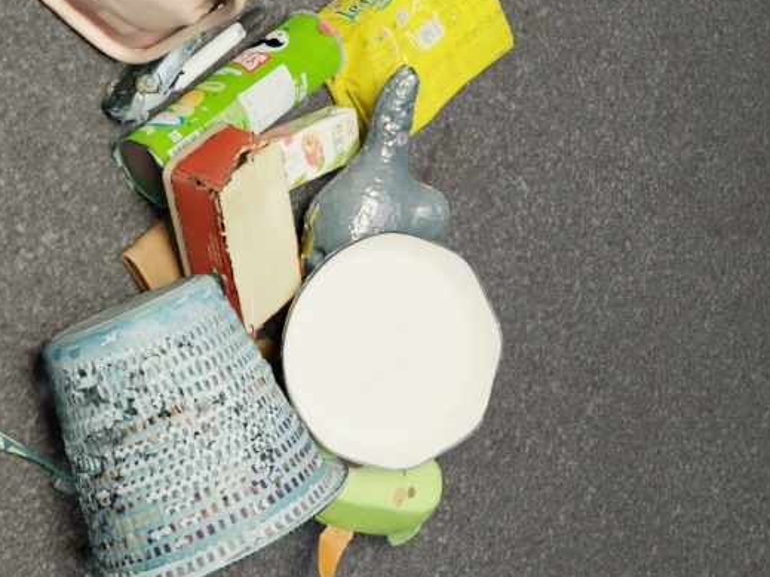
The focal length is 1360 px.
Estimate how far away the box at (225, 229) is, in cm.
114.4
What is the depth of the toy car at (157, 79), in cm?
116.8
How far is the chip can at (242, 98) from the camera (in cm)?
120.9
